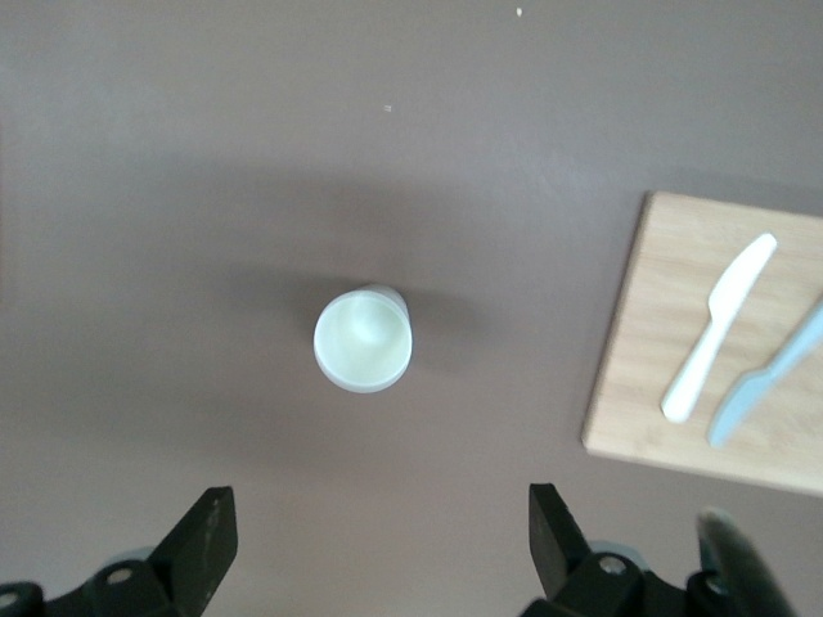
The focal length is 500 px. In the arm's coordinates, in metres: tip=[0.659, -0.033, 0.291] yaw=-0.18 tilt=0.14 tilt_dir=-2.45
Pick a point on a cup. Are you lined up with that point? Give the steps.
Cup: pixel (364, 327)
Spot straight below the gripper: (429, 303)
Gap right in the image: about -0.055 m
Gap up in the image: about -0.015 m
Image right, in the arm's axes = (cos(yaw), sin(yaw)) = (cos(-0.18), sin(-0.18)) = (0.984, -0.179)
Image up, in the arm's axes = (-sin(yaw), cos(yaw)) = (0.179, 0.984)
Move = gap right * image right + gap up * image up = -0.055 * (0.984, -0.179) + (-0.015) * (0.179, 0.984) = (-0.057, -0.005) m
Target = tip + move = (0.659, -0.033) + (-0.057, -0.005) = (0.602, -0.038) m
Distance to move = sqrt((-0.057)^2 + (-0.005)^2) = 0.057 m
Lined up (within 0.02 m)? 0.057 >= 0.02, so no
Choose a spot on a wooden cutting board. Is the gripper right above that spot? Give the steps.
Wooden cutting board: pixel (689, 237)
Spot straight below the gripper: (429, 303)
Gap right in the image: about 0.218 m
Gap up in the image: about 0.061 m
Image right, in the arm's axes = (cos(yaw), sin(yaw)) = (cos(-0.18), sin(-0.18)) = (0.984, -0.179)
Image up, in the arm's axes = (-sin(yaw), cos(yaw)) = (0.179, 0.984)
Move = gap right * image right + gap up * image up = 0.218 * (0.984, -0.179) + 0.061 * (0.179, 0.984) = (0.225, 0.021) m
Target = tip + move = (0.659, -0.033) + (0.225, 0.021) = (0.884, -0.012) m
Distance to move = sqrt(0.225^2 + 0.021^2) = 0.226 m
Lined up (within 0.02 m)? 0.226 >= 0.02, so no
